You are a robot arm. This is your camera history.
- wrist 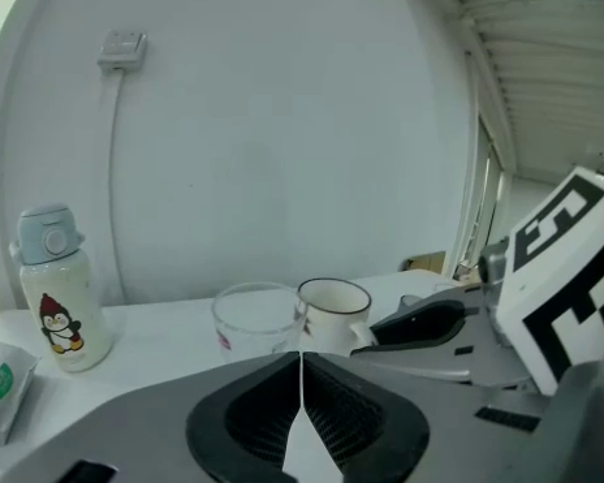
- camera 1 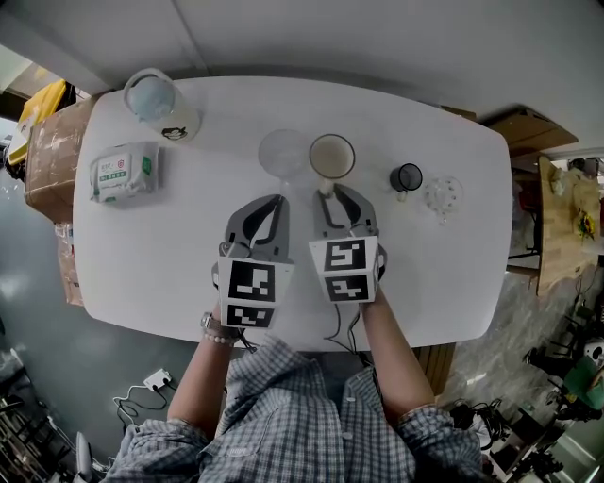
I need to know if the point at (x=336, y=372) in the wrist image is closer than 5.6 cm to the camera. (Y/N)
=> N
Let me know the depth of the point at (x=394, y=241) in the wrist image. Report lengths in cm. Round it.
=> around 79 cm
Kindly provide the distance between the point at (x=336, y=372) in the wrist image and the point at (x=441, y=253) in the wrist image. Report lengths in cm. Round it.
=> around 135 cm
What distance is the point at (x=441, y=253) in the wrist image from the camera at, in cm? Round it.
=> around 111 cm
